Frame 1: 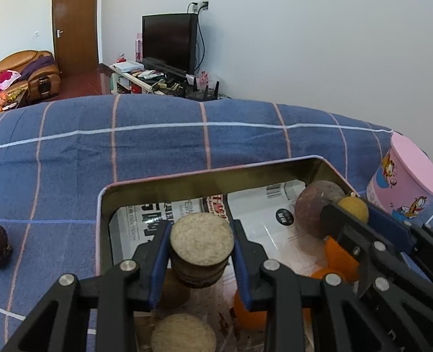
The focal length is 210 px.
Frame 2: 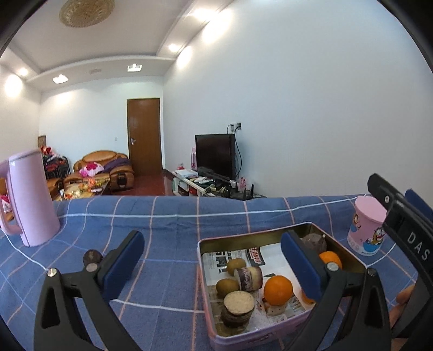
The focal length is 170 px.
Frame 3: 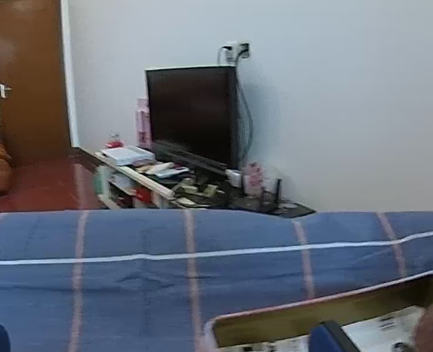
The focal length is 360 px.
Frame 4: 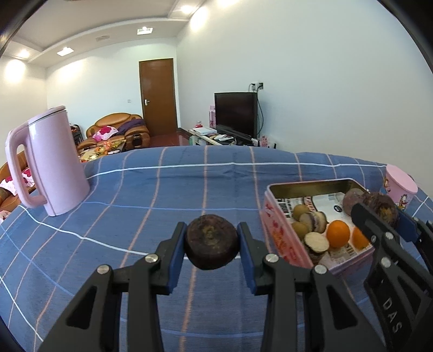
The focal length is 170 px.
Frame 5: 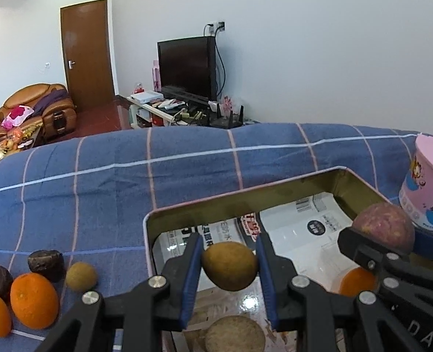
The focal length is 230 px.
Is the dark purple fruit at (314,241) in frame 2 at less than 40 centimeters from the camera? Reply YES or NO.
YES
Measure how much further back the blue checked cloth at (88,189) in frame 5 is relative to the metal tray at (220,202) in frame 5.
3.0 centimeters
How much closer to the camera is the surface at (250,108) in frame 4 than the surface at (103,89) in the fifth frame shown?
218.1 centimeters
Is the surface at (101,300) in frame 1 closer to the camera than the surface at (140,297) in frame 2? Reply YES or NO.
YES
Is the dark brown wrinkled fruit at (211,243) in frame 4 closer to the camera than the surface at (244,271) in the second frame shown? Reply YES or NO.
YES
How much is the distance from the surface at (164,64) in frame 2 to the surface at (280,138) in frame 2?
354.9 centimeters
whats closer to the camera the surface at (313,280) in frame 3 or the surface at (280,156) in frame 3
The surface at (313,280) in frame 3
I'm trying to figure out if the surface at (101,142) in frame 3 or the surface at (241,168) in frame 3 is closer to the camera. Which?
The surface at (241,168) in frame 3
